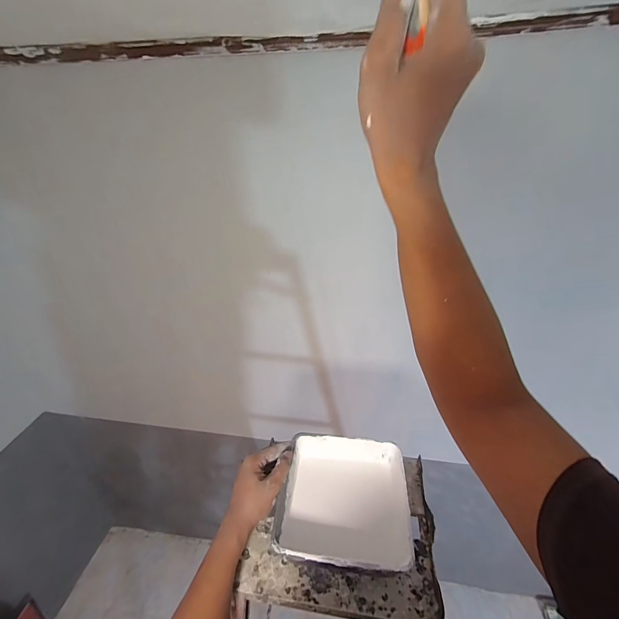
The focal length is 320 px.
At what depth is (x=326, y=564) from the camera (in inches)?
16.98

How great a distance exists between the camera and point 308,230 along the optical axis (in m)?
1.04

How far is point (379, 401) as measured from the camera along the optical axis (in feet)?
4.17

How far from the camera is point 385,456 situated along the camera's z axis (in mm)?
593

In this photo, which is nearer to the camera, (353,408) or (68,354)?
(353,408)

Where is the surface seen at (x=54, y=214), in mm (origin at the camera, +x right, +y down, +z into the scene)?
(-1015, -376, 1277)

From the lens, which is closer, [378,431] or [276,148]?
[276,148]

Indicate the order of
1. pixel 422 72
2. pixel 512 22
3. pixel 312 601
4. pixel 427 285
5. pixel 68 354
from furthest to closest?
pixel 68 354 > pixel 512 22 > pixel 312 601 > pixel 427 285 > pixel 422 72

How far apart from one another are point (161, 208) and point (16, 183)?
1.814 feet

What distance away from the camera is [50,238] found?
131.7 centimetres

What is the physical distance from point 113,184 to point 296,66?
0.80 metres

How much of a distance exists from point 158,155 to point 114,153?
15.1 centimetres

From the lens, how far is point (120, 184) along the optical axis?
1180 millimetres

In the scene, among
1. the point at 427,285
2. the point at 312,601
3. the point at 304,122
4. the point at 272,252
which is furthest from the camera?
the point at 272,252

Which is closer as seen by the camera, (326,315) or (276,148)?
(276,148)

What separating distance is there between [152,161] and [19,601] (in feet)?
7.30

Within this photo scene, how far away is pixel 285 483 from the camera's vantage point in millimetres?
525

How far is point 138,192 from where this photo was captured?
3.928 feet

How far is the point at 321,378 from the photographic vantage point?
1.32 meters

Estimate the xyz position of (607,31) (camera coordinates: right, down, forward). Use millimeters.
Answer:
(642, -598, 683)

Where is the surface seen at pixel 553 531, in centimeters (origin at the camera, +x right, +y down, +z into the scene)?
(18.5, 16.8, 24.1)

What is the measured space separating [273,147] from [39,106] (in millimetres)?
793

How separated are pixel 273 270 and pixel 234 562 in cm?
81.5
